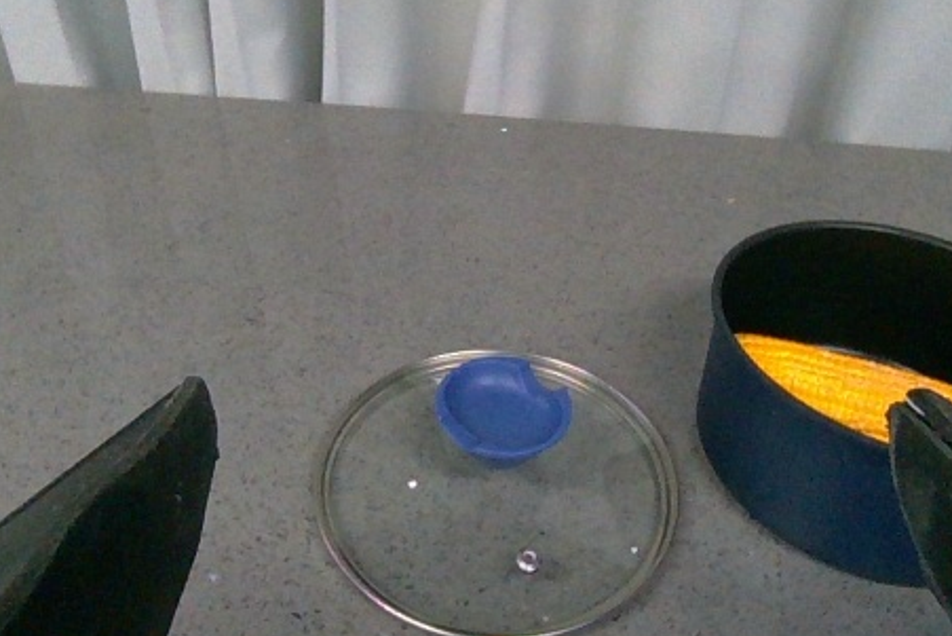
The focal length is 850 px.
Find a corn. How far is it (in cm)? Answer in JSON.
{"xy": [851, 387], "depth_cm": 41.1}
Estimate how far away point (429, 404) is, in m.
0.446
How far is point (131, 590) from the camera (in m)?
0.081
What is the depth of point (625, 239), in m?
0.586
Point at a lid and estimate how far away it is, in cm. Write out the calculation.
Position in the image: (476, 541)
Endpoints: (320, 481), (675, 512)
Apparent size = √((675 − 320)² + (512 − 481)²) = 356 px
Physical size ≈ 16.6 cm
Depth = focal length × physical size ÷ apparent size = 850 × 16.6 ÷ 356 = 39.6 cm
